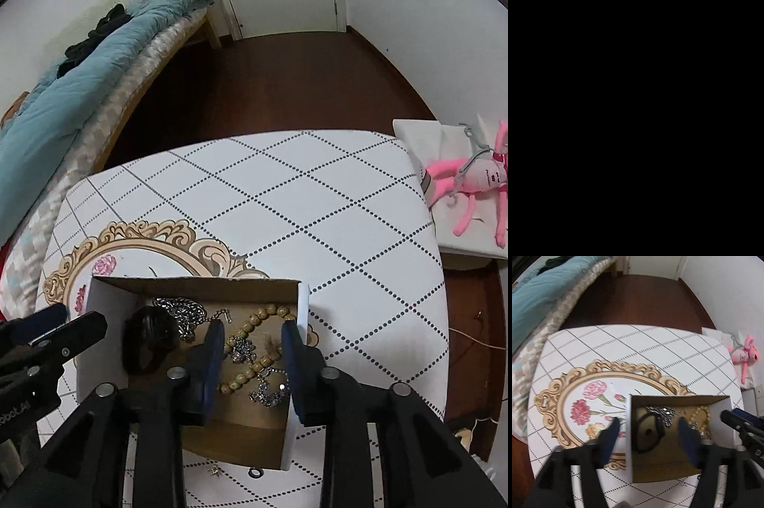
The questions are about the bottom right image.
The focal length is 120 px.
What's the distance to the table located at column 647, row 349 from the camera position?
About 26.5 centimeters from the camera.
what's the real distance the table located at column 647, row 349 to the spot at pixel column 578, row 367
That's roughly 16.1 centimeters.
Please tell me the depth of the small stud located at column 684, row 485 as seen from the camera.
The camera is 16.1 centimeters from the small stud located at column 684, row 485.
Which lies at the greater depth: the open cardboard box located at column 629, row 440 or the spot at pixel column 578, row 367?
My answer is the spot at pixel column 578, row 367.
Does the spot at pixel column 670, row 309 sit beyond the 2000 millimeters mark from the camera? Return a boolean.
False
